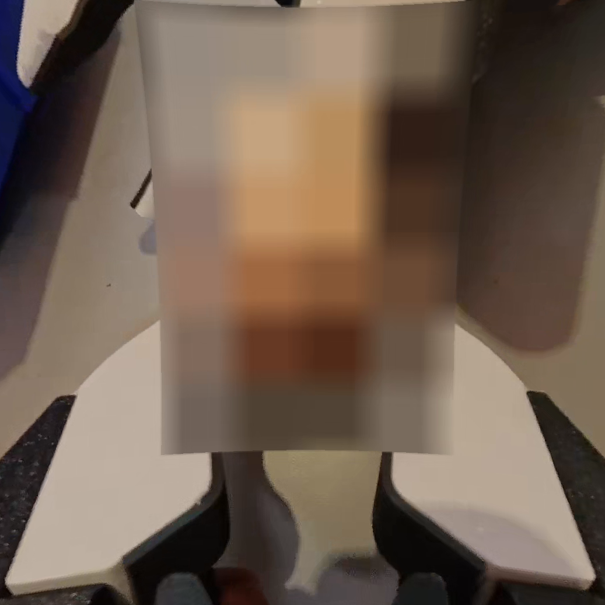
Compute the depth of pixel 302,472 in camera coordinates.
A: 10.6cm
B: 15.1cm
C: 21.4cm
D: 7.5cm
B
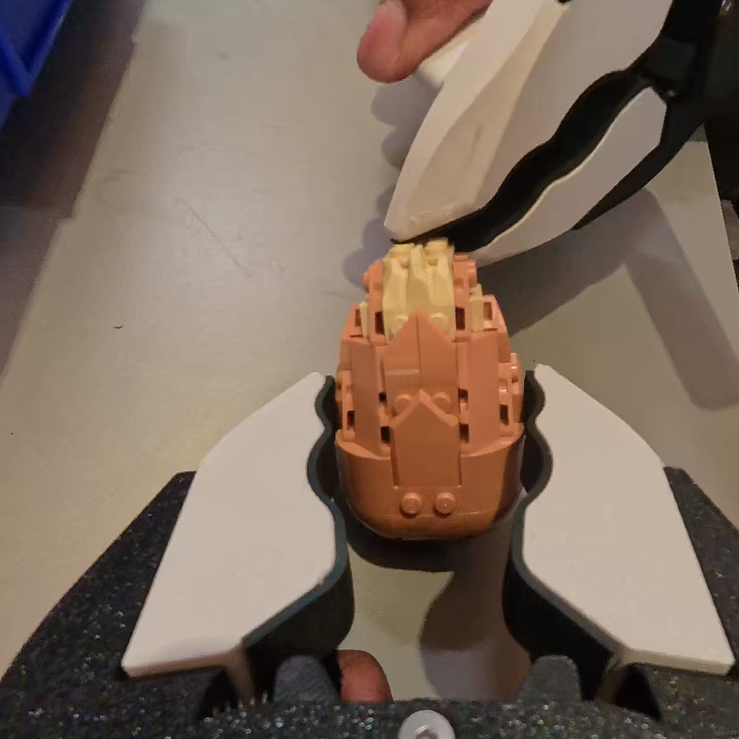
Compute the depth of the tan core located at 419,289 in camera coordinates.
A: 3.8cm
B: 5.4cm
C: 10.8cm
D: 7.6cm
C
